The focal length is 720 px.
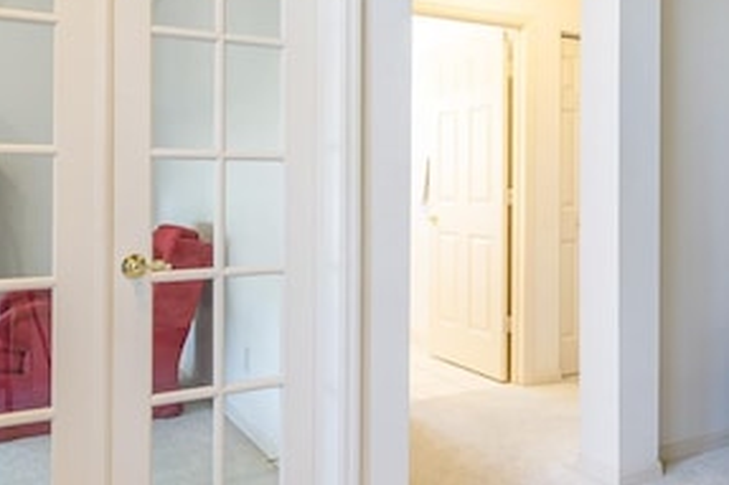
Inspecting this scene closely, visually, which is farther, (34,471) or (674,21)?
(674,21)

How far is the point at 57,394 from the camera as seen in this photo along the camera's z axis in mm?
2028

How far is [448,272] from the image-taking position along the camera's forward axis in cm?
465

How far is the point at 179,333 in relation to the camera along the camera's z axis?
217cm

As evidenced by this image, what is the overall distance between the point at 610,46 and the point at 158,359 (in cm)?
187

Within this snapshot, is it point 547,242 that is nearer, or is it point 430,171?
point 547,242

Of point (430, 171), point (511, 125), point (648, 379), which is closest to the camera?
point (648, 379)

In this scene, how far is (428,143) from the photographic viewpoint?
4974 mm

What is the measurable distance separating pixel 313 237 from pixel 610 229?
1.12 metres

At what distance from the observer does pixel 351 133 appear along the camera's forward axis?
6.86 feet

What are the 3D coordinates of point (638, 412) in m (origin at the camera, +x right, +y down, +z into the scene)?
(1.04, 0.63, 2.68)

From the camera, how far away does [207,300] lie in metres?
2.18

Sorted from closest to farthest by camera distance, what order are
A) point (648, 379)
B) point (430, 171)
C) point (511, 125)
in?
1. point (648, 379)
2. point (511, 125)
3. point (430, 171)

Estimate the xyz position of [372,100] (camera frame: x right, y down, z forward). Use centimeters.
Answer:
(3, -43, 213)

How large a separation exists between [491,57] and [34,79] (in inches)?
111

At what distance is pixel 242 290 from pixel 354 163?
509 millimetres

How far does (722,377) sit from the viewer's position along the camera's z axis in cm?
303

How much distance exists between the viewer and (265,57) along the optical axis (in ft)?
7.15

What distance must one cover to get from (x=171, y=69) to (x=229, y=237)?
510mm

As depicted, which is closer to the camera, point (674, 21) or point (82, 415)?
point (82, 415)

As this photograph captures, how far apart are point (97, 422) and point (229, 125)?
0.88 meters

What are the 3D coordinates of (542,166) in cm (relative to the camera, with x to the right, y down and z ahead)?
(104, -45, 406)

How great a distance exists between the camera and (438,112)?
4736 mm
